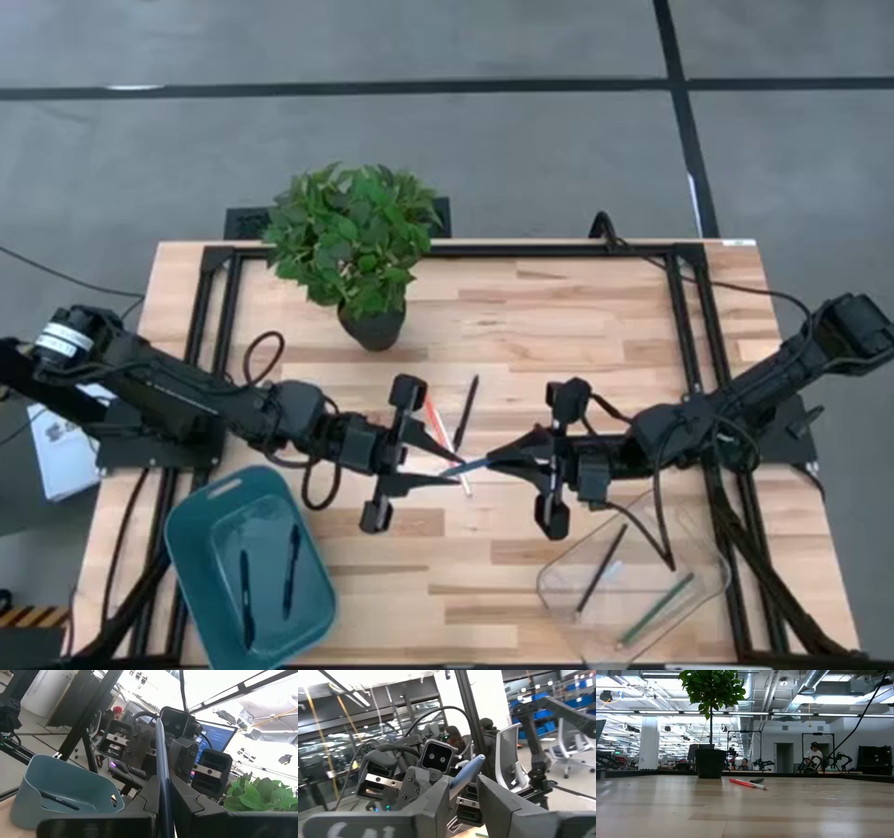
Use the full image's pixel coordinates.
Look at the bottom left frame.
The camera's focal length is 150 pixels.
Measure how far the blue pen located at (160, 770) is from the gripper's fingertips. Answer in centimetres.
Approximately 0.8 centimetres.

